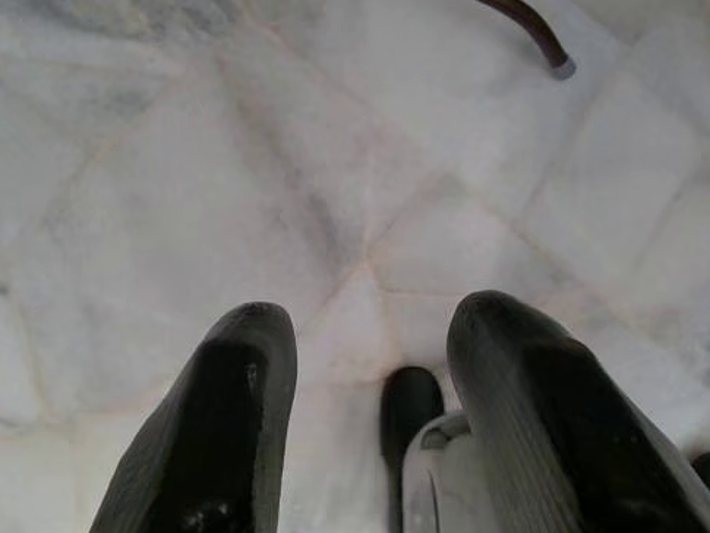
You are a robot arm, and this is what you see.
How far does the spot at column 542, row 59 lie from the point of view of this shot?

around 78.6 centimetres

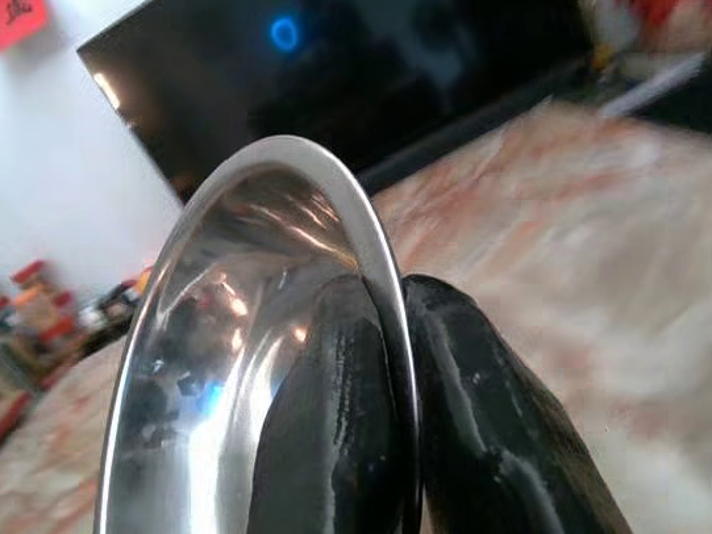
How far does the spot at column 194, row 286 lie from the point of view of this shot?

around 20.1 centimetres

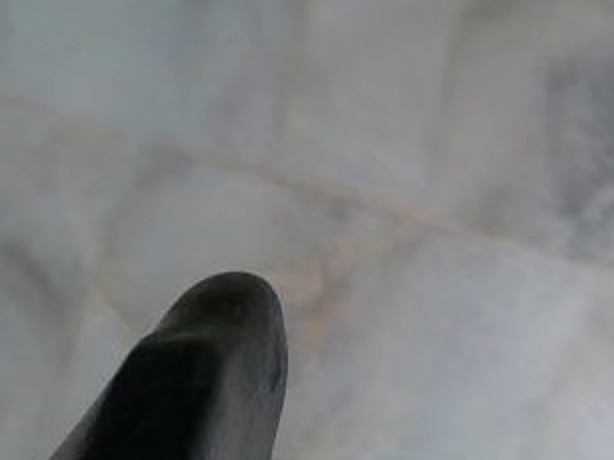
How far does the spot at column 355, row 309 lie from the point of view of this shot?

around 70.9 centimetres

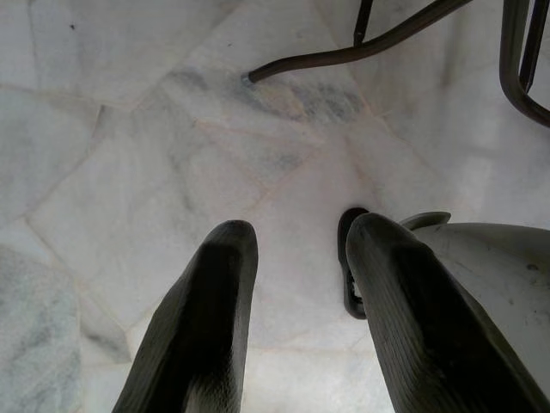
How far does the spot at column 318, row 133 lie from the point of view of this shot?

around 67.7 centimetres

